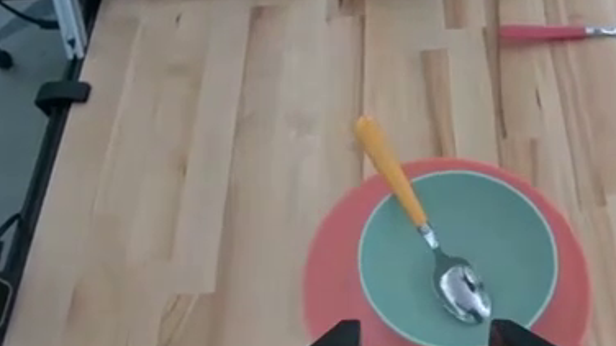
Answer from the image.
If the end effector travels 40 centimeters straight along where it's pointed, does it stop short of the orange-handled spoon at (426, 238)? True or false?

false

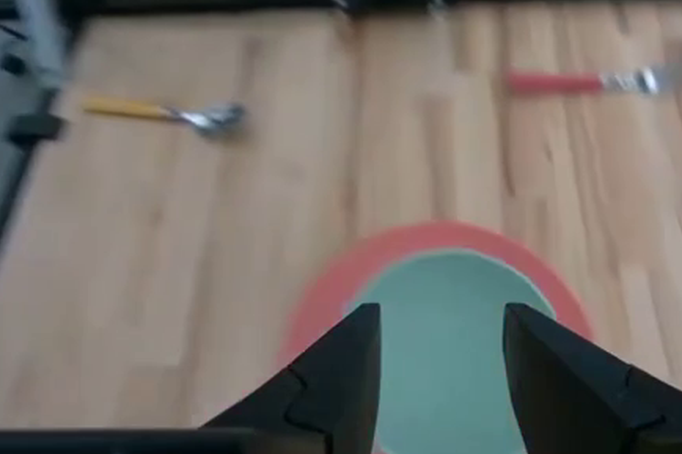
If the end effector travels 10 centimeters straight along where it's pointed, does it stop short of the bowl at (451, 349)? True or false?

true

